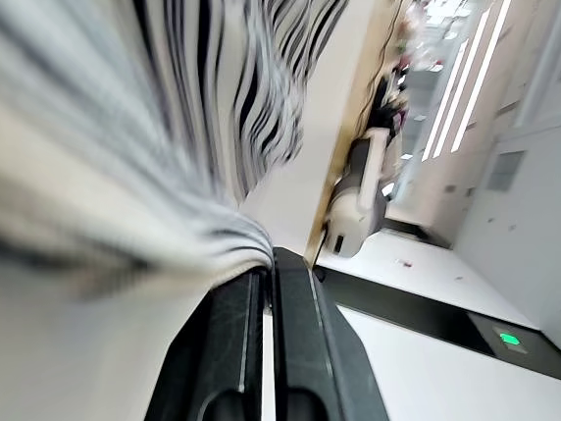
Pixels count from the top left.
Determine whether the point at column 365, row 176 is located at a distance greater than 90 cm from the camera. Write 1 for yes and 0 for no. 0
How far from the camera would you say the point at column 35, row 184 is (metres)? 0.072 m
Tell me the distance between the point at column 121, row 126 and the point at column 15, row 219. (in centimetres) 3.0 cm
